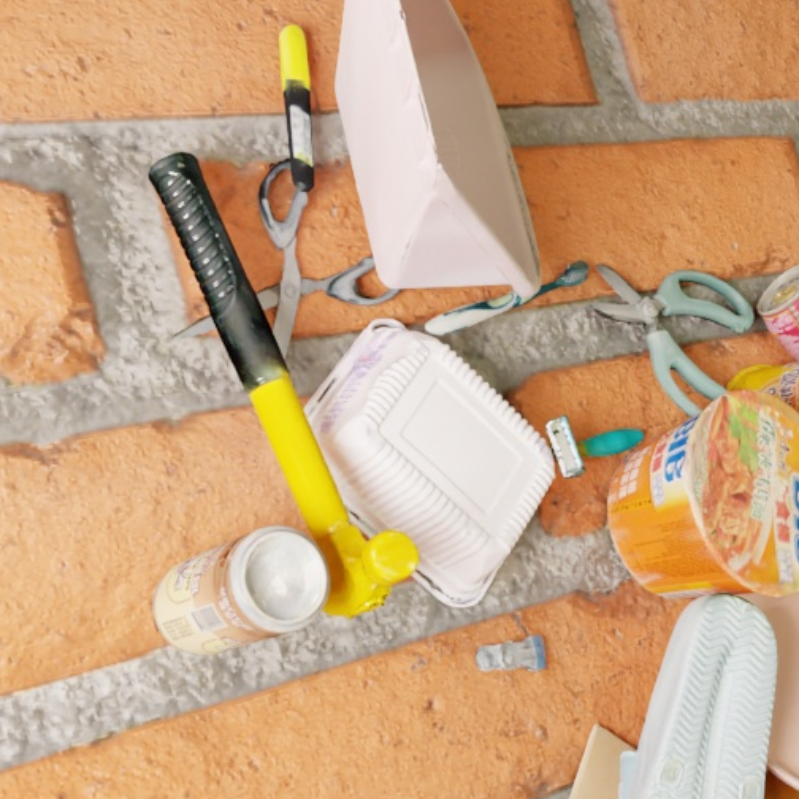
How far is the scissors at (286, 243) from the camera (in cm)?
94.2
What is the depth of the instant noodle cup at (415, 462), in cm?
95.8
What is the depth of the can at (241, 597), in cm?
81.4
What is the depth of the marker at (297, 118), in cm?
96.7
